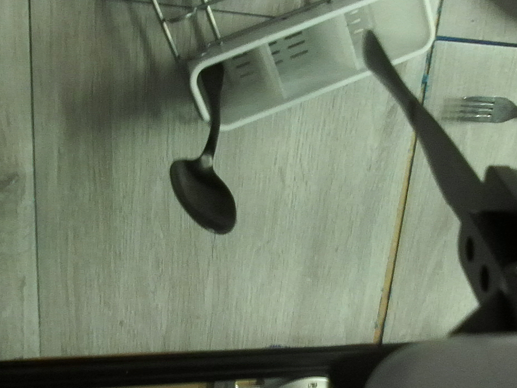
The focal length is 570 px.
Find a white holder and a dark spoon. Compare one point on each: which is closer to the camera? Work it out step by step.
White holder: at (311, 53), depth ≈ 39.3 cm
Dark spoon: at (204, 196), depth ≈ 28.7 cm
Comparison: 28.7 < 39.3
Closer to the camera: dark spoon
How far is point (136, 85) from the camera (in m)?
0.430
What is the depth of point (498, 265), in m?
0.124
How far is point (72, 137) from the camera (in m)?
0.431
